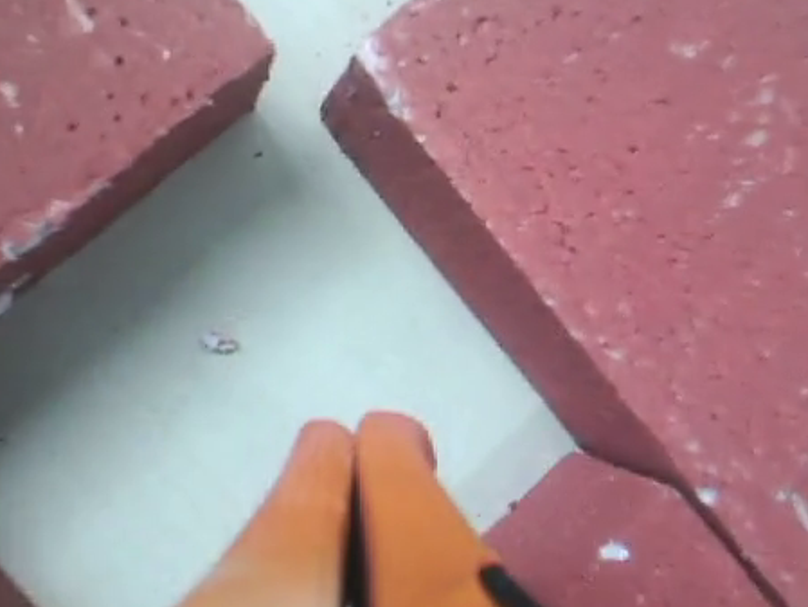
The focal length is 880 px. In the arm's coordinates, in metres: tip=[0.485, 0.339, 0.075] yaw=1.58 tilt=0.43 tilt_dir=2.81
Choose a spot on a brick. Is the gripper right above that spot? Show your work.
Brick: at (15, 51)
Where the gripper would land: (293, 399)
Error right in the picture ≈ -0.055 m
Error up in the picture ≈ 0.069 m
Picture right, in the arm's axes = (cos(yaw), sin(yaw)) = (cos(1.58), sin(1.58)) = (-0.009, 1.000)
Picture up, in the arm's axes = (-sin(yaw), cos(yaw)) = (-1.000, -0.009)
Move = error right × picture right + error up × picture up = -0.055 × (-0.009, 1.000) + 0.069 × (-1.000, -0.009) = (-0.069, -0.056) m
New position = tip + move = (0.485, 0.339) + (-0.069, -0.056) = (0.416, 0.283) m
Length of the move = √((-0.069)² + (-0.056)²) = 0.089 m
Lined up (within 0.02 m)? 0.089 ≥ 0.02, so no
